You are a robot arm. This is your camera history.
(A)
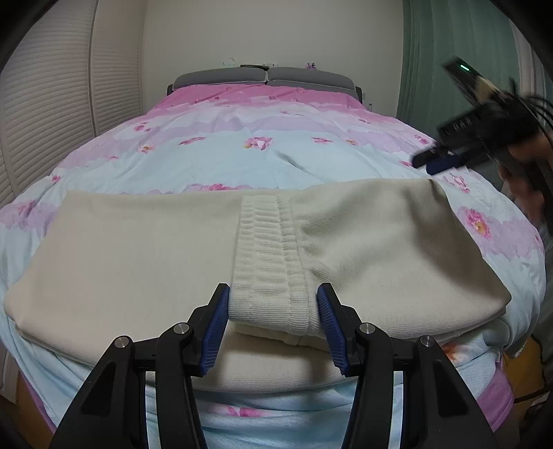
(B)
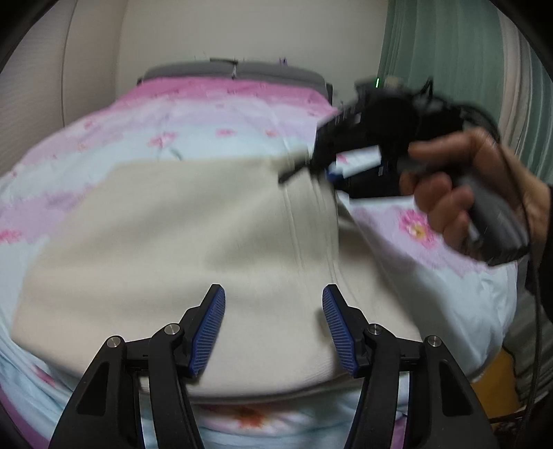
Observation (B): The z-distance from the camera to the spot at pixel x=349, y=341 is 7 centimeters.
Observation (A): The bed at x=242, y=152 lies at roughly 39 centimeters from the camera.
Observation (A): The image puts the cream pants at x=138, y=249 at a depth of 20 centimeters.
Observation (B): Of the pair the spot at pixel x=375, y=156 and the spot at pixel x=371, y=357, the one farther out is the spot at pixel x=375, y=156.
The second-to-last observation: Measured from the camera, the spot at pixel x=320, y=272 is 15 centimeters away.
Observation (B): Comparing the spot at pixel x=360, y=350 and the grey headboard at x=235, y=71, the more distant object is the grey headboard at x=235, y=71.
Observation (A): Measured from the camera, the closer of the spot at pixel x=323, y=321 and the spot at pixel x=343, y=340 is the spot at pixel x=343, y=340.
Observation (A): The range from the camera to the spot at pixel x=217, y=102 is 105 centimeters.
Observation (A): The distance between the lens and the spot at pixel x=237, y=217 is 24 centimeters.
